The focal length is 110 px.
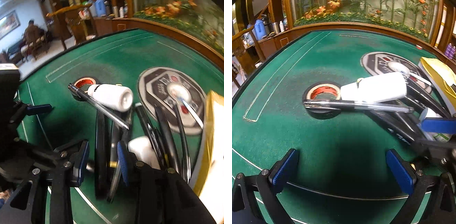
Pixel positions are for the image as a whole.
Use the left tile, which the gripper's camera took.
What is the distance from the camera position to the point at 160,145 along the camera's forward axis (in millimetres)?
129

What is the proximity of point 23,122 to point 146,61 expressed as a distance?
13.80 inches

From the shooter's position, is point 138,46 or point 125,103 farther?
point 138,46

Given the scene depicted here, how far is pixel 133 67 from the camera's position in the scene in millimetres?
244

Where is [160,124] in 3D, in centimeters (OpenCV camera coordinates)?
(7.3, 1.9, 14.5)

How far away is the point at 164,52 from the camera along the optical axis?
0.299 metres

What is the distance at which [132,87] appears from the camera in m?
0.207

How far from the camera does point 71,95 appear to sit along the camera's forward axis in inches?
8.07

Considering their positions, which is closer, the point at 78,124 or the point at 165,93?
the point at 78,124

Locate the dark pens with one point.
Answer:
(101, 155)

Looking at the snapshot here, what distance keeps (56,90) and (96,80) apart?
3.85 inches

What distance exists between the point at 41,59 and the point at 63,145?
307.8 cm

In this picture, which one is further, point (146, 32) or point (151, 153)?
point (146, 32)

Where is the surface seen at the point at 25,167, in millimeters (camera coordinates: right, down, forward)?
(-75, 49, 59)

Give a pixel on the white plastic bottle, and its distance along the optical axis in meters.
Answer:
(112, 98), 0.138 meters

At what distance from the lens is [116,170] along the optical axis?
4.33 inches

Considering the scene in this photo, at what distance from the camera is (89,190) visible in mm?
111

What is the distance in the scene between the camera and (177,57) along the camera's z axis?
0.288m

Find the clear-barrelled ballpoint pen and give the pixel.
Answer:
(100, 108)

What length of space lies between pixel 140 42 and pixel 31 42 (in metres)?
3.107
